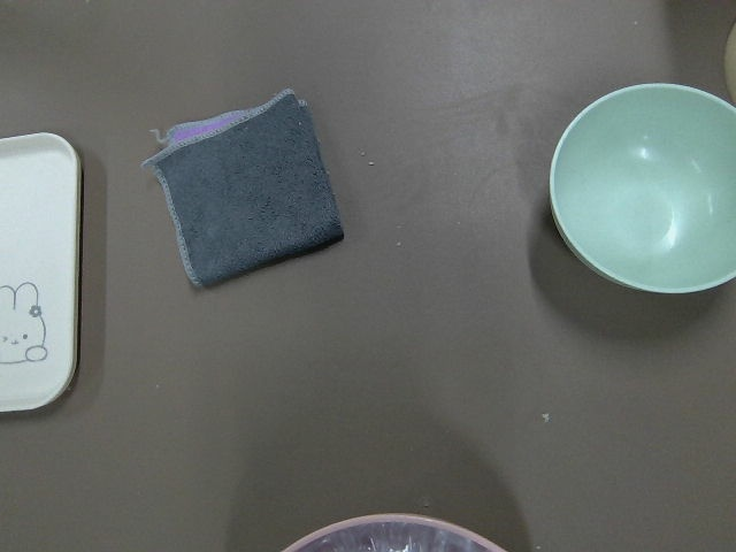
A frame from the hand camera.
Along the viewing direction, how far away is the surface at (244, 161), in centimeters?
41.0 cm
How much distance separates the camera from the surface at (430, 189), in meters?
0.397 m
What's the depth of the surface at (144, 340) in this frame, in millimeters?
402 mm
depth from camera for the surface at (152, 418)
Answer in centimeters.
39.0 cm
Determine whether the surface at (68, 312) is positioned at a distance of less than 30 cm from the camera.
No
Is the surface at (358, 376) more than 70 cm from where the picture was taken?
No
